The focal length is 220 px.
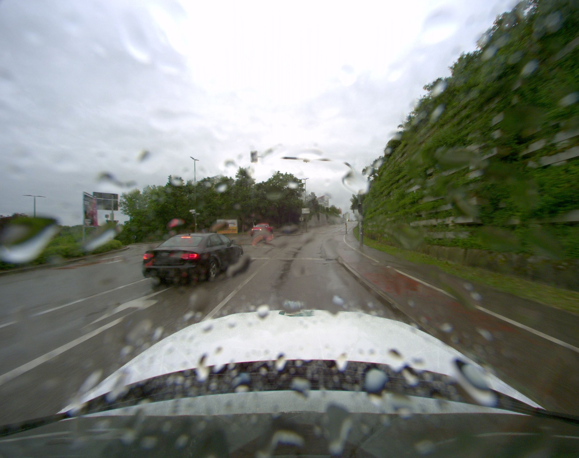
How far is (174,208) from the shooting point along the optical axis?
1541 inches

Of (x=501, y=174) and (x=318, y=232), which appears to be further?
(x=318, y=232)

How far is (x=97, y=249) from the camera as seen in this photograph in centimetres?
1303

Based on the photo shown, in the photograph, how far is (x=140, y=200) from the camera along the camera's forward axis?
53.8 meters

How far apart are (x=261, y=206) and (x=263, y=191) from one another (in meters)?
3.79

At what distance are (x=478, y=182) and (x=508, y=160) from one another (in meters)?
1.43

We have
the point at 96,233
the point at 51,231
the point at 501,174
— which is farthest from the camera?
the point at 51,231

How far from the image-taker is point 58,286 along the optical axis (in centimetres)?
585

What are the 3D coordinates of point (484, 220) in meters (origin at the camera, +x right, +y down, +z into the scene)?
(6.51, -0.26, 7.39)

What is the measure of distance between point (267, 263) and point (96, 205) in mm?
15683

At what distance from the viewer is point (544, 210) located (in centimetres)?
548

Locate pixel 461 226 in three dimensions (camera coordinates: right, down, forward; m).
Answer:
(6.22, -0.04, 8.03)

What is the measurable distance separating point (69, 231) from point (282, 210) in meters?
60.6

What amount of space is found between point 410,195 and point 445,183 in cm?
430

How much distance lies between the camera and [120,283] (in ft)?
20.5

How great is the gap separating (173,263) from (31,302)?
2.82 metres

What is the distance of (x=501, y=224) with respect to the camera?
22.9 ft

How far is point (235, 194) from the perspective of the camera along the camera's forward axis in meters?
40.3

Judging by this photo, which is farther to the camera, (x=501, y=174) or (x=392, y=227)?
(x=392, y=227)

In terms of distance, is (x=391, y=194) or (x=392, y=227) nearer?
(x=392, y=227)

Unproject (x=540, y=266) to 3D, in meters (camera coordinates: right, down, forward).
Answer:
(5.68, 0.88, 4.98)

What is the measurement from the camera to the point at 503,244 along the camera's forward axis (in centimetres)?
609

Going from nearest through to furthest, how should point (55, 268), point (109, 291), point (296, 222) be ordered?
point (109, 291) → point (55, 268) → point (296, 222)
